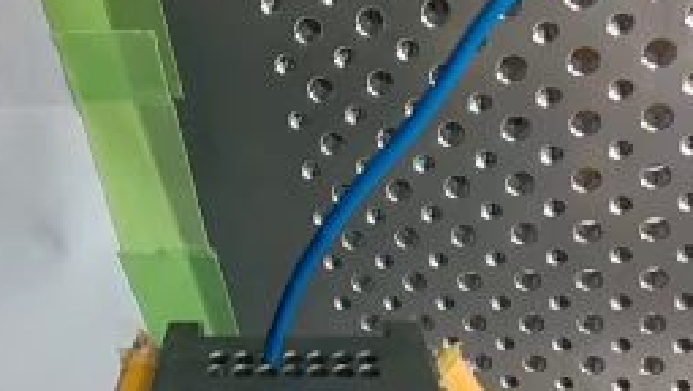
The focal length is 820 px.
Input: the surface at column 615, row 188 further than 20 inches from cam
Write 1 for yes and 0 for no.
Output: 0
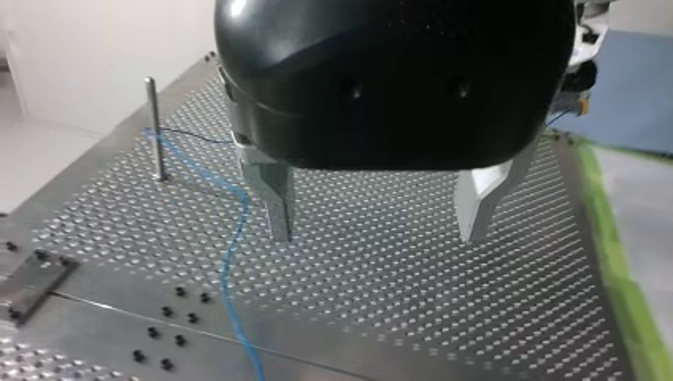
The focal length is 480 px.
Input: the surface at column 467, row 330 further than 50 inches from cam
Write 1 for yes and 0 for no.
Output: 0
